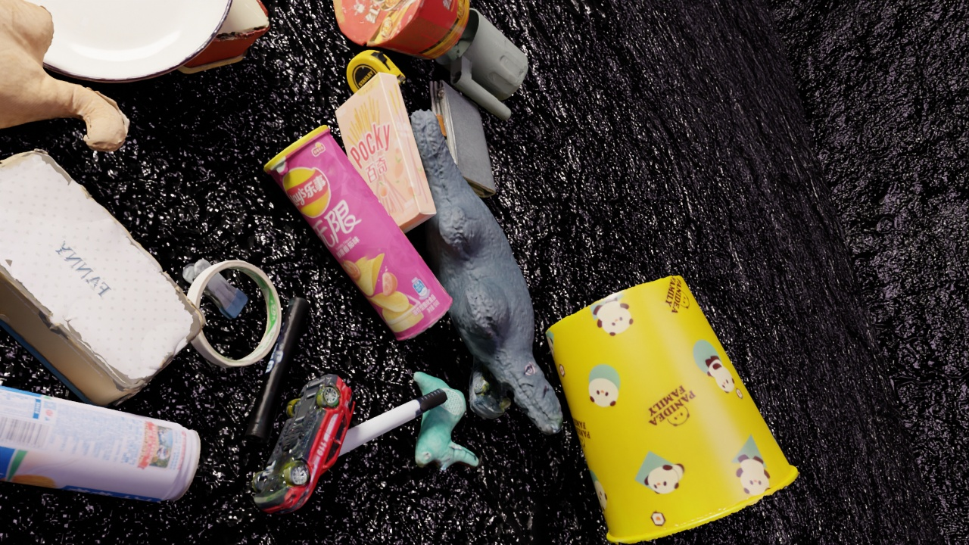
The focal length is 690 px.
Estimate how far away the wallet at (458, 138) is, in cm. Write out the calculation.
Edge pixels: (441, 80), (490, 195)
Real span across the line of sight ≈ 15.8 cm
Span in pixels = √((490 - 441)² + (195 - 80)²) = 125 px
Distance = focal length · real span / span in pixels = 690 · 15.8 / 125 = 87.2 cm
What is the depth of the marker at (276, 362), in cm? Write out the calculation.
Edge pixels: (301, 297), (253, 442)
Real span across the line of sight ≈ 12.9 cm
Span in pixels = √((301 - 253)² + (442 - 297)²) = 153 px
Distance = focal length · real span / span in pixels = 690 · 12.9 / 153 = 58.2 cm
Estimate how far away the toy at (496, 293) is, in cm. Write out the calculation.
Edge pixels: (420, 110), (505, 412)
Real span across the line of sight ≈ 33.4 cm
Span in pixels = √((505 - 420)² + (412 - 110)²) = 314 px
Distance = focal length · real span / span in pixels = 690 · 33.4 / 314 = 73.4 cm
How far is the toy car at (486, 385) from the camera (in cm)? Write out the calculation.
Edge pixels: (472, 368), (509, 407)
Real span across the line of sight ≈ 5.9 cm
Span in pixels = √((509 - 472)² + (407 - 368)²) = 54 px
Distance = focal length · real span / span in pixels = 690 · 5.9 / 54 = 75.4 cm
